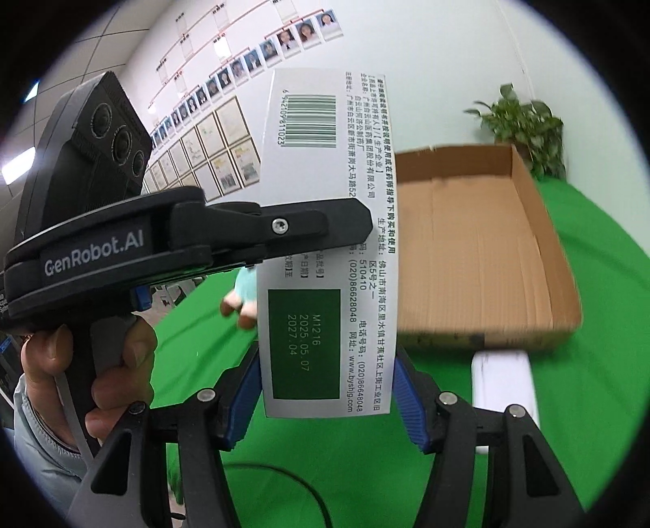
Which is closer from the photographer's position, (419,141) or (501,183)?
(501,183)

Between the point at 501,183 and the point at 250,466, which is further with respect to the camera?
the point at 501,183

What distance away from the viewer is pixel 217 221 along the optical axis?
0.218 feet

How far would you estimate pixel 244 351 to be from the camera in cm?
37.5

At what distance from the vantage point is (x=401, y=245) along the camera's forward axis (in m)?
0.389

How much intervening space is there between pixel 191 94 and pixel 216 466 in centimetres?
225.5

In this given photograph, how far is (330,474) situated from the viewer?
18.6 cm

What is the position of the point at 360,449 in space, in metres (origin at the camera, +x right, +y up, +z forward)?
(0.033, -0.167, 0.202)

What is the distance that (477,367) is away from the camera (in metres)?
0.209

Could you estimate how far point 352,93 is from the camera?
10.0cm

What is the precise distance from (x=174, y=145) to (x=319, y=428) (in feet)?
8.020

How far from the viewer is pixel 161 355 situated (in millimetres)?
429

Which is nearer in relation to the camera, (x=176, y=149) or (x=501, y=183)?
(x=501, y=183)

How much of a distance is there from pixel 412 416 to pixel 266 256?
78 millimetres

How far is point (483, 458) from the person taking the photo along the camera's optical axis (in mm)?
146

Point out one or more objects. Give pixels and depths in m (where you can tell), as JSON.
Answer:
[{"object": "white flat case", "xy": [505, 390], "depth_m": 0.173}, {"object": "green table", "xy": [601, 325]}]

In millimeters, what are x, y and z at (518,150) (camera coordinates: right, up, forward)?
(821, 549, 715)

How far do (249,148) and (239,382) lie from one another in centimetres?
179.4
